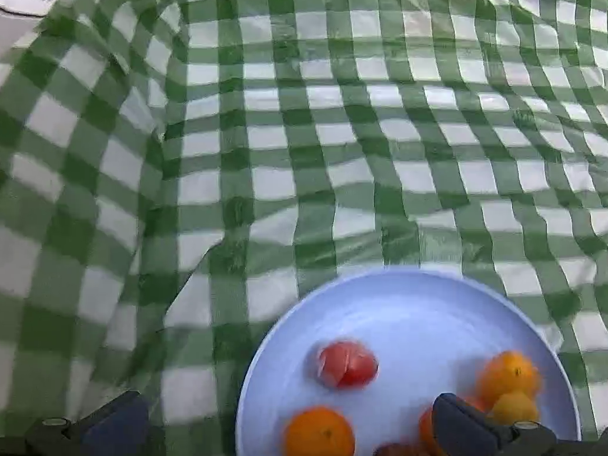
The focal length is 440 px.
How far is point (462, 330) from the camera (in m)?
0.26
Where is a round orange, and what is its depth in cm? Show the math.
Pixel: (317, 438)
Edge pixels: (283, 441), (354, 441)
Apparent size = 354 - 283 = 71 px
Actual size ~ 3.6 cm
Distance = focal length * actual size / apparent size = 440 * 3.6 / 71 = 22.3 cm
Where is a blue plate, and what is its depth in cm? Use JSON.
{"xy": [431, 329], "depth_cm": 26.4}
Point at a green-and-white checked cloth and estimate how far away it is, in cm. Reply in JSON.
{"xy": [254, 100], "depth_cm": 40.0}
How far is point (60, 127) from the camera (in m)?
0.24
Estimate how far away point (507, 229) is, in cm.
32.0
